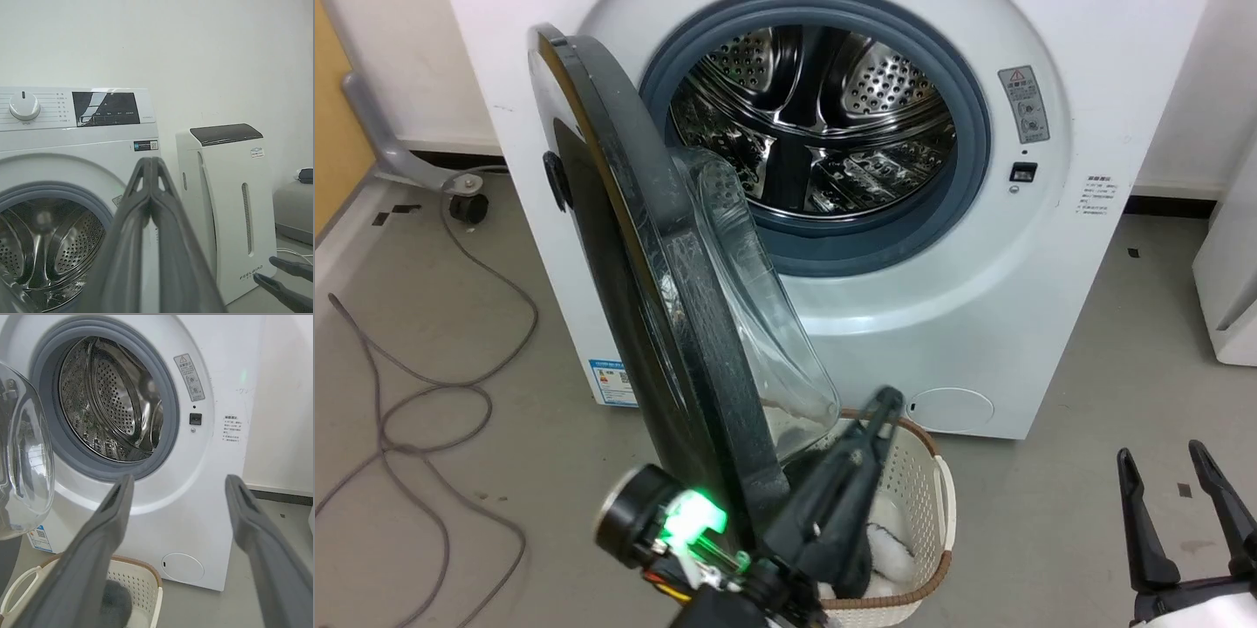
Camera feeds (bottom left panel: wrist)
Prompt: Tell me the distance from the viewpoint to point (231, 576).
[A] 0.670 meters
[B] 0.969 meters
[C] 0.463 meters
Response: [A]

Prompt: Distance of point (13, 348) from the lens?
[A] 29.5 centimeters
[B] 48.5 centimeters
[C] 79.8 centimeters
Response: [B]

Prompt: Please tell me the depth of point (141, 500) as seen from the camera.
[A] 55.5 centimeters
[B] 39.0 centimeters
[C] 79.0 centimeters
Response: [A]

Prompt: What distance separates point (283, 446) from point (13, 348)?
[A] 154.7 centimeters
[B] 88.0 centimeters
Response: [B]

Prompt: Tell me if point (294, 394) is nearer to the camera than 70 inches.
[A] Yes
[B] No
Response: [A]

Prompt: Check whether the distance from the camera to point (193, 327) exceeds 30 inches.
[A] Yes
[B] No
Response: [B]

